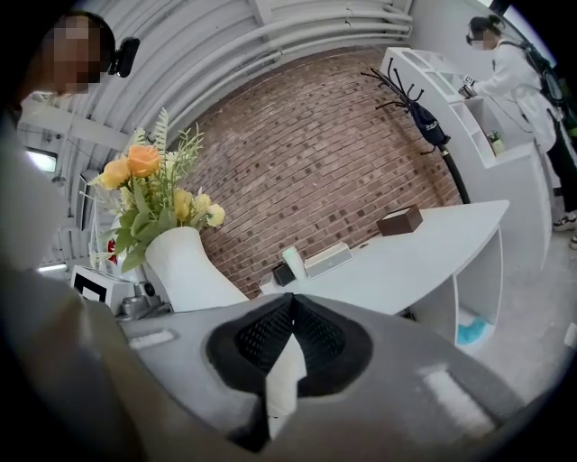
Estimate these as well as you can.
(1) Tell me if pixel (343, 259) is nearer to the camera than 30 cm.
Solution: No.
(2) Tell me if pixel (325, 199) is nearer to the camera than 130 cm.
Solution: Yes.
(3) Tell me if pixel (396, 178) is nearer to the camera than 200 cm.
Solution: Yes.
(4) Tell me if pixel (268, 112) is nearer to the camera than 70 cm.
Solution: No.
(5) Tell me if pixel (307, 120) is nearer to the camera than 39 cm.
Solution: No.
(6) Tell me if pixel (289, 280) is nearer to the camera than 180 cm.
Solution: Yes.
